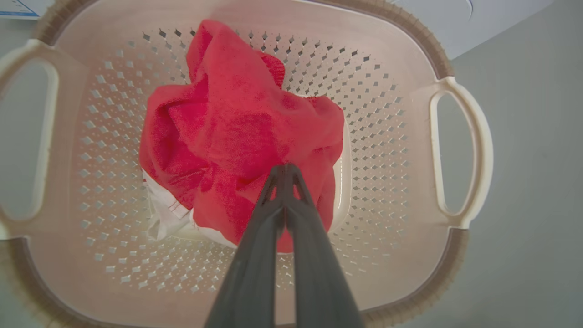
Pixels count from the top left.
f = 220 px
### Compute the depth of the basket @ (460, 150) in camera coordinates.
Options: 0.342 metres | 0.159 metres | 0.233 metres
0.342 metres

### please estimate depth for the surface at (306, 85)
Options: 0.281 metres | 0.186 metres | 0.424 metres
0.281 metres

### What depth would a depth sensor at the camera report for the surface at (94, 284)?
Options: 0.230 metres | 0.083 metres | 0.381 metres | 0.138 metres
0.138 metres

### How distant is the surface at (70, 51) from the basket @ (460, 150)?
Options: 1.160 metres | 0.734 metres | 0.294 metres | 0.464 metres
0.464 metres

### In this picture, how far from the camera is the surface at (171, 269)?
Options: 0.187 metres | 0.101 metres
0.187 metres

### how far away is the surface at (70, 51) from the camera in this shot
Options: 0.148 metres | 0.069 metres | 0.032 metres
0.148 metres

